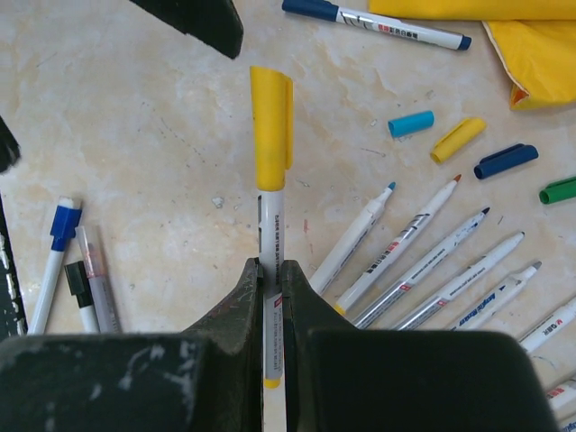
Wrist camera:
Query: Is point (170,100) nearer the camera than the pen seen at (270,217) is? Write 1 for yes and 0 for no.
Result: 0
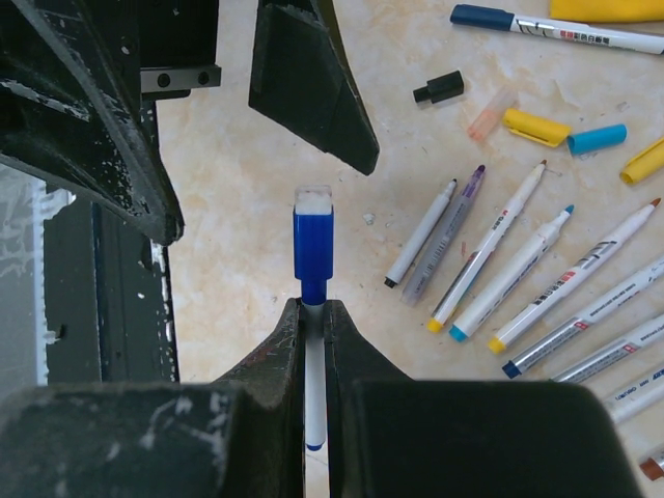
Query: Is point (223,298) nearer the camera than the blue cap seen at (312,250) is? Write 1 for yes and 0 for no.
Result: 0
